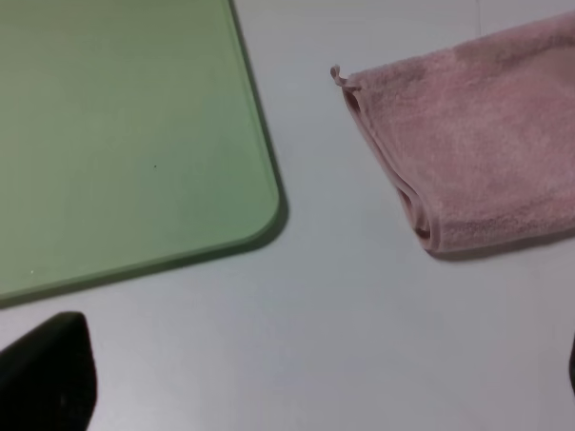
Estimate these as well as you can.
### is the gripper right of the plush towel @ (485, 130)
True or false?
false

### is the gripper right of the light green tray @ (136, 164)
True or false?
true

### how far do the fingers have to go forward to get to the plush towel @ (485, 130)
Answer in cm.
31.5 cm

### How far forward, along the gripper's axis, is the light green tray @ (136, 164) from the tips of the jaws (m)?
0.319 m

